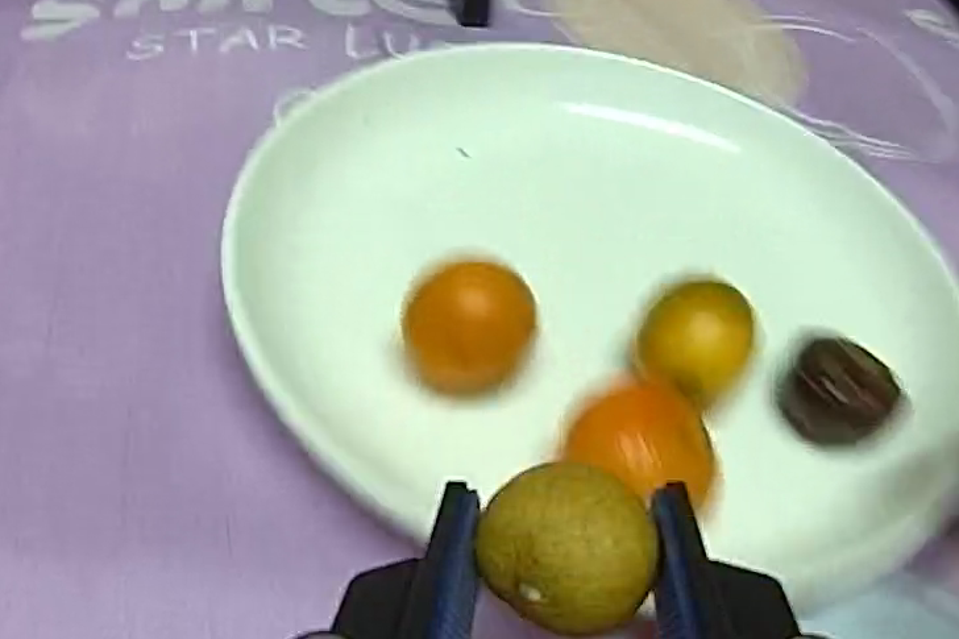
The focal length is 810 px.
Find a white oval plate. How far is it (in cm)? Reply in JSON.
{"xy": [609, 177], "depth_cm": 33.1}
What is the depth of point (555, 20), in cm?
44.1
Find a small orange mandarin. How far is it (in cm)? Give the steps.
Pixel: (469, 320)
Opposite edges: (468, 260), (468, 394)
Size in pixels = 394 - 260 = 134 px
Real size ~ 3.7 cm
Depth = focal length * real size / size in pixels = 810 * 3.7 / 134 = 22.4 cm
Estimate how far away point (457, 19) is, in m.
0.430
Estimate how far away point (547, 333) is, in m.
0.262
